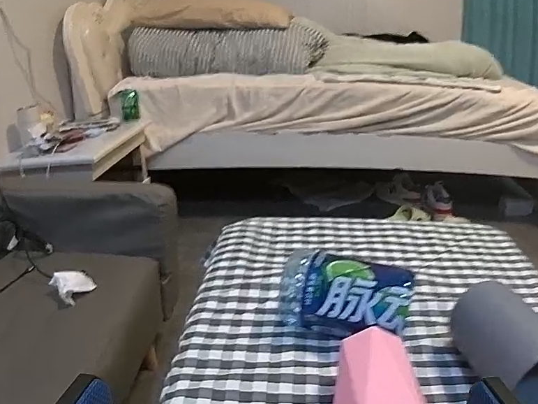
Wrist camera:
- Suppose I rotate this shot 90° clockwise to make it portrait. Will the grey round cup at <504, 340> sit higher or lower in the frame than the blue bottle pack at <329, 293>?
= lower
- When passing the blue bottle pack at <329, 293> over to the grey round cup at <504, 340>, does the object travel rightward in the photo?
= yes
